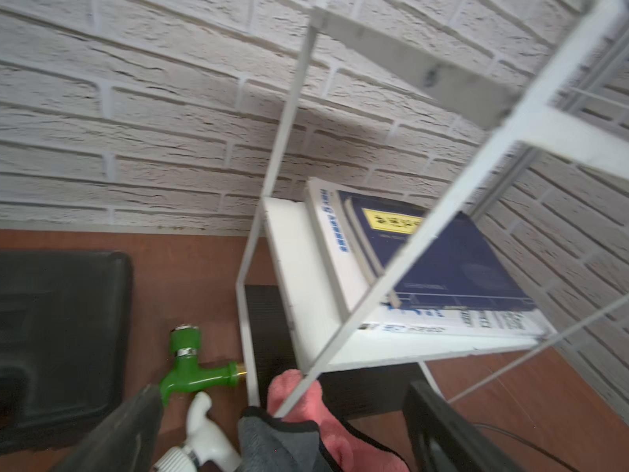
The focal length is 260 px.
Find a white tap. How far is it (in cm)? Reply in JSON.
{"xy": [205, 433], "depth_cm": 26.4}
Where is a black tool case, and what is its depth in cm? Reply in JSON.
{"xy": [16, 335], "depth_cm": 23.3}
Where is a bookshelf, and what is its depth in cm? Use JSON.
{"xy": [302, 277], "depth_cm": 24.4}
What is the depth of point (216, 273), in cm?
43.2
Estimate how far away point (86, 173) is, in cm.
40.0
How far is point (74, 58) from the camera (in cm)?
31.6
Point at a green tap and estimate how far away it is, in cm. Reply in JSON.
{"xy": [194, 374], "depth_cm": 29.8}
